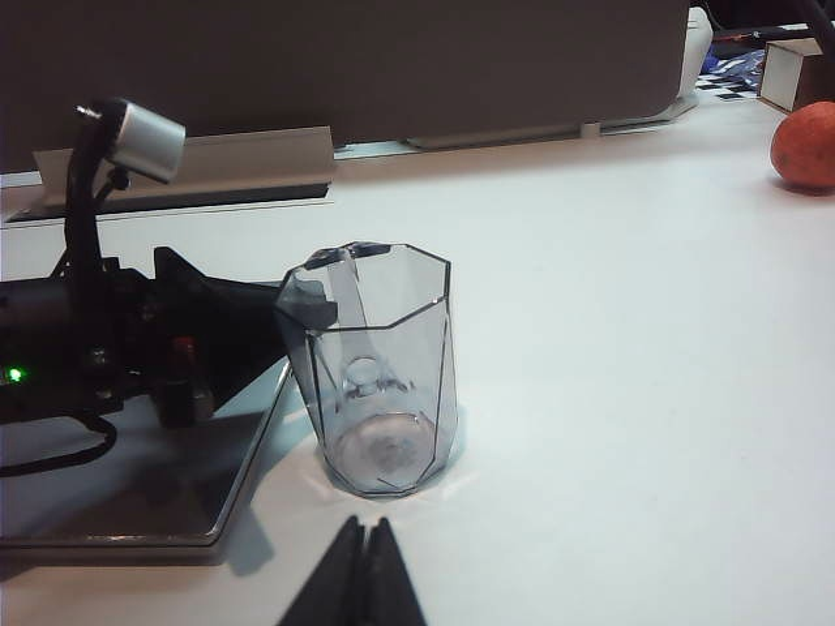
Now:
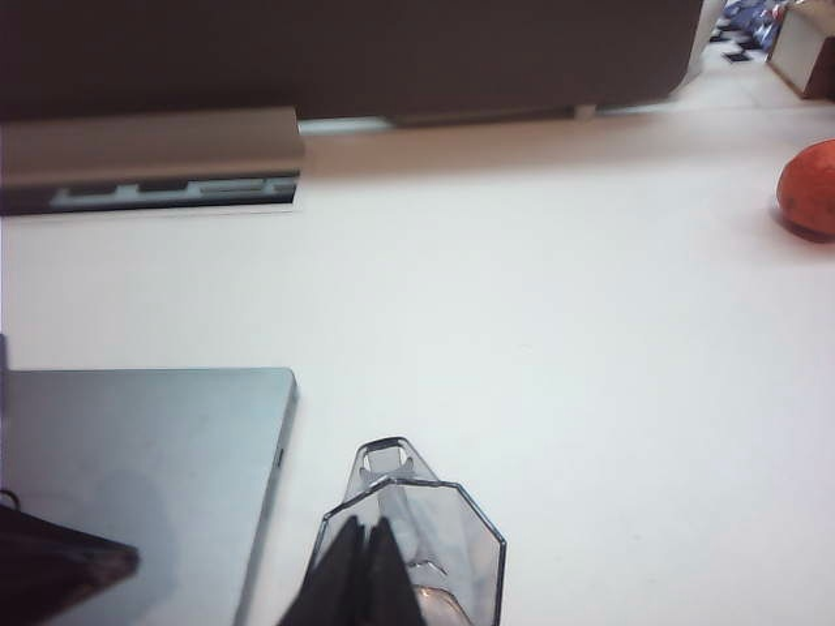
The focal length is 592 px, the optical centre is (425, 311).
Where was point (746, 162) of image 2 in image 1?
[743, 153]
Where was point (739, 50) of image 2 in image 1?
[730, 92]
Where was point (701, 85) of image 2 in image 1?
[697, 113]
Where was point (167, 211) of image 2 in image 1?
[211, 208]
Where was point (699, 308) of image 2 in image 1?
[705, 240]
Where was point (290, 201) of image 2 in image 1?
[322, 196]
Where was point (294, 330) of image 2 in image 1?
hidden
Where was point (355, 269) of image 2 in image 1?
[378, 232]
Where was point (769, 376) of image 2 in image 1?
[777, 279]
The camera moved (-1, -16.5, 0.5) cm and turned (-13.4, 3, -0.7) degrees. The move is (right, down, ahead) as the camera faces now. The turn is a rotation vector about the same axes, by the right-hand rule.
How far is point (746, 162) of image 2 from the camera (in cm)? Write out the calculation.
In image 1: (743, 153)
Lens distortion: small
Without the rotation = (743, 153) rotated by (13.4, -3, 0.7) degrees = (735, 3)
Shift in y = 3 - 162 = -159 px
Pixels from centre = 3 - 311 = -308 px
Depth = (focal length · move down - pixels from centre · move ahead) / shift = (592 · (-16.5) - (-308) · 0.5) / (-159) = (-9768 - (-154)) / (-159) = -9614 / (-159) = 60.5 cm
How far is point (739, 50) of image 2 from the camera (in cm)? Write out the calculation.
In image 1: (730, 92)
Lens distortion: small
Without the rotation = (730, 92) rotated by (13.4, -3, 0.7) degrees = (730, -71)
Shift in y = -71 - 50 = -121 px
Pixels from centre = -71 - 311 = -382 px
Depth = (focal length · move down - pixels from centre · move ahead) / shift = (592 · (-16.5) - (-382) · 0.5) / (-121) = (-9768 - (-191)) / (-121) = -9577 / (-121) = 79.1 cm
